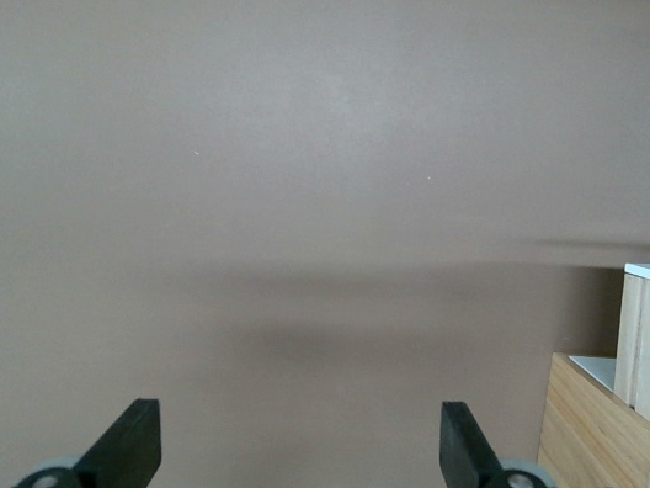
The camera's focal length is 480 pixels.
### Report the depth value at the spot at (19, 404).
629 millimeters

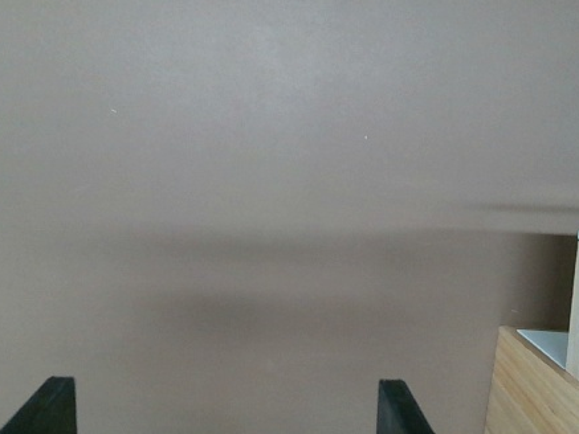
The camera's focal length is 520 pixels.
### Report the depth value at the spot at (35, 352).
597 millimeters

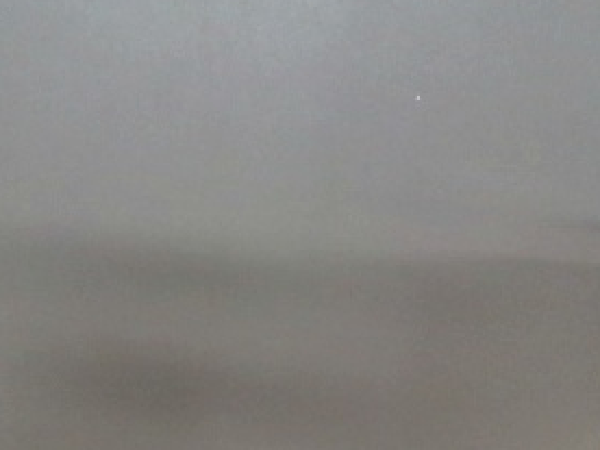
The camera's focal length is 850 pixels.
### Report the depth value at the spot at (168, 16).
536 millimeters

